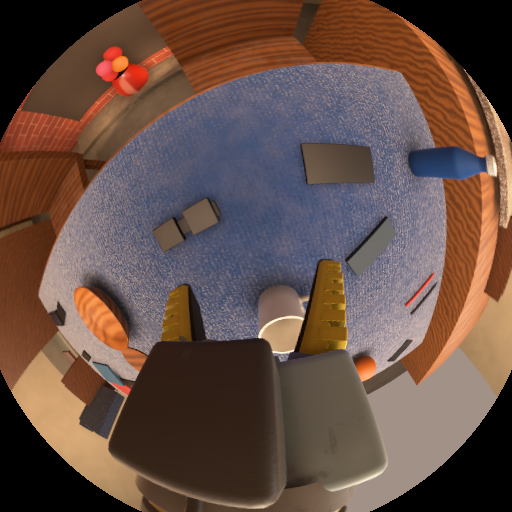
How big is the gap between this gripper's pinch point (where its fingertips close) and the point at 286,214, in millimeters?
165

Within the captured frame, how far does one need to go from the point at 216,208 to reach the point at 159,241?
0.117m

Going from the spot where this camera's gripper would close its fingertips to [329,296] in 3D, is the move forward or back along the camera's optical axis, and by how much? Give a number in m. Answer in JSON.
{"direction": "back", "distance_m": 0.056}

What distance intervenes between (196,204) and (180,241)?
2.68 inches

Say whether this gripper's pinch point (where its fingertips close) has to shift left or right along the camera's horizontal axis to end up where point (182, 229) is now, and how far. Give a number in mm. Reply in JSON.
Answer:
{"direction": "left", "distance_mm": 122}

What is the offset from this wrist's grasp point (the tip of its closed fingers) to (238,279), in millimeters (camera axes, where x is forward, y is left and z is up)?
(165, 30, -17)

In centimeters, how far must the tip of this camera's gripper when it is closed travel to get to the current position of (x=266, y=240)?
15.1

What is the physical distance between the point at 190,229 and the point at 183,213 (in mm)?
29

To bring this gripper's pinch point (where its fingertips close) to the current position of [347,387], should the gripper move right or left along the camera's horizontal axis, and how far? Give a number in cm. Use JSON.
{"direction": "right", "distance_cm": 2.7}

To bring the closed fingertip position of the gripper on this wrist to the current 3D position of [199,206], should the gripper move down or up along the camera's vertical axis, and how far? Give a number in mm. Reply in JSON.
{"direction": "up", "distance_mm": 103}

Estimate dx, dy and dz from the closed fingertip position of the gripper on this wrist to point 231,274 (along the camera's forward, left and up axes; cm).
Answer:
(16.1, 4.2, -0.7)

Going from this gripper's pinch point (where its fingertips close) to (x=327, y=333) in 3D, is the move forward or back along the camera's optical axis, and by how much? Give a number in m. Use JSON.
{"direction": "back", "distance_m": 0.078}

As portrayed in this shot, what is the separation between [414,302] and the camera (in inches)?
13.93

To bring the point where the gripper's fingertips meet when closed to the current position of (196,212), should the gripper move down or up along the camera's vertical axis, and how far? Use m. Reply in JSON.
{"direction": "up", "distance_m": 0.094}

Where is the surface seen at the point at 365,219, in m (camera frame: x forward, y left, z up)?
(0.268, -0.207, 0.069)

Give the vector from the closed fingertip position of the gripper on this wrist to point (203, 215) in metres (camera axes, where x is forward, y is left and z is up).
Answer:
(0.109, 0.080, 0.089)

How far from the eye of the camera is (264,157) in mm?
233

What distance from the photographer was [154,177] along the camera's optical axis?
0.236m

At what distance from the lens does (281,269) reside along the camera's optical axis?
11.79 inches

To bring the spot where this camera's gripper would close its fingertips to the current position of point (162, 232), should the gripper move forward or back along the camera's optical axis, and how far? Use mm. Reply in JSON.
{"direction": "forward", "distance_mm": 116}
